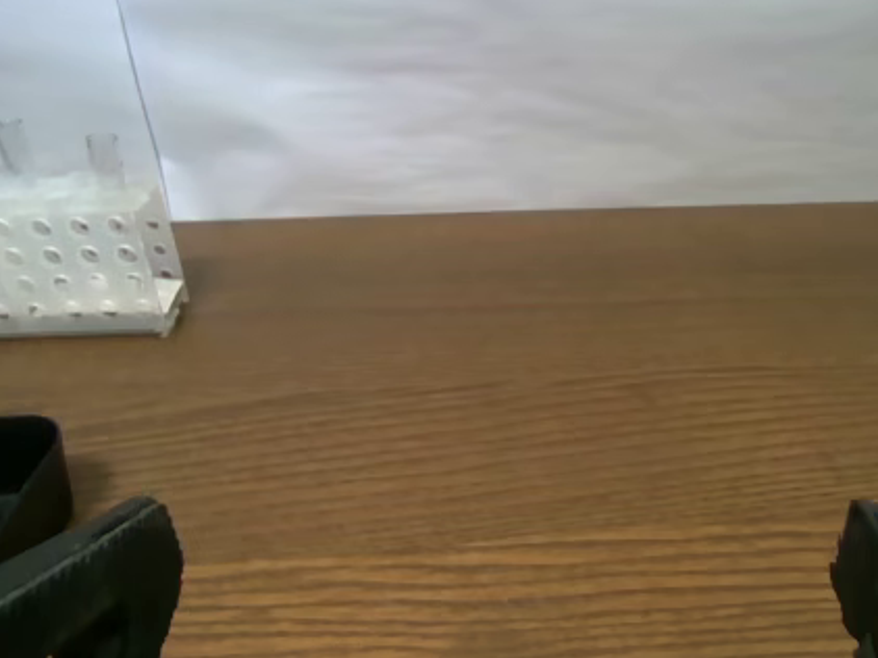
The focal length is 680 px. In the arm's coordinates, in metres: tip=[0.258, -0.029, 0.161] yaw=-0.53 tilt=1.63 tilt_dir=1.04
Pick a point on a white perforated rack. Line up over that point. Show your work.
White perforated rack: pixel (11, 252)
Going straight down, the gripper lands: below the image
Offset right in the image ≈ -0.321 m
Offset up in the image ≈ 0.288 m
Image right, in the arm's axes = (cos(yaw), sin(yaw)) = (cos(-0.53), sin(-0.53)) = (0.863, -0.506)
Image up, in the arm's axes = (-sin(yaw), cos(yaw)) = (0.506, 0.863)
Move = offset right × image right + offset up × image up = -0.321 × (0.863, -0.506) + 0.288 × (0.506, 0.863) = (-0.131, 0.411) m
Goal = tip + move = (0.258, -0.029) + (-0.131, 0.411) = (0.127, 0.382) m
Distance to move = √((-0.131)² + 0.411²) = 0.431 m
Lined up before moving (within 0.02 m)? 0.431 ≥ 0.02, so no
